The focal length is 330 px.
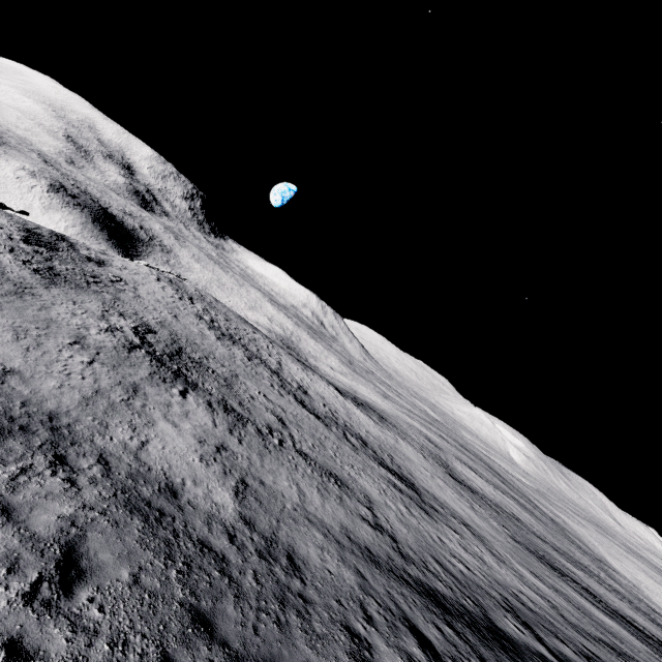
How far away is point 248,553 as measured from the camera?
28.6 ft

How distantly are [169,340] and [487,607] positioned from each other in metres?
23.4

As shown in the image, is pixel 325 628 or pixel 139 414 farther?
pixel 139 414

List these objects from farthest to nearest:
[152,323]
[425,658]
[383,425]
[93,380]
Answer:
[383,425], [152,323], [93,380], [425,658]

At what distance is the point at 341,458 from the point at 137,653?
18230 mm

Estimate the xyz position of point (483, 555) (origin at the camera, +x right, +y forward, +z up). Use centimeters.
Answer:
(983, 2133, -1450)

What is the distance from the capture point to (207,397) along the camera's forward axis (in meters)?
17.8

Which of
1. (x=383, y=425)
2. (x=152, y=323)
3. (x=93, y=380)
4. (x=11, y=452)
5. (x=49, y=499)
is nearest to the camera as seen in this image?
(x=49, y=499)

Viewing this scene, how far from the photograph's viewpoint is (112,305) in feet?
76.0

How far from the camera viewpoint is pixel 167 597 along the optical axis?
6.05m

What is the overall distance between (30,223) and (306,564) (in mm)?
35283

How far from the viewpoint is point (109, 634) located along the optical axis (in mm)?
4914

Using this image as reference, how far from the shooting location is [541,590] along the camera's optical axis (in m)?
21.7

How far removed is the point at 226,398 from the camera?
1930 centimetres

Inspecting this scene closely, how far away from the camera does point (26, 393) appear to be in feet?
32.1

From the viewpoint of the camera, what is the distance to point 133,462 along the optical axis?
977 cm

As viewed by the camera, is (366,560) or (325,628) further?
(366,560)

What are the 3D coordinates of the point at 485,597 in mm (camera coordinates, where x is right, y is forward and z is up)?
(7022, 15031, -12095)

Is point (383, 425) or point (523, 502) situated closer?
point (383, 425)

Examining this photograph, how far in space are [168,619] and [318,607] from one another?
13.2 ft

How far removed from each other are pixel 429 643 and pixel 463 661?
45.6 inches

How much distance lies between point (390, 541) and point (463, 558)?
7.21 meters

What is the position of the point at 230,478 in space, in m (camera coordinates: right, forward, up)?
(-3.61, 11.84, -5.27)
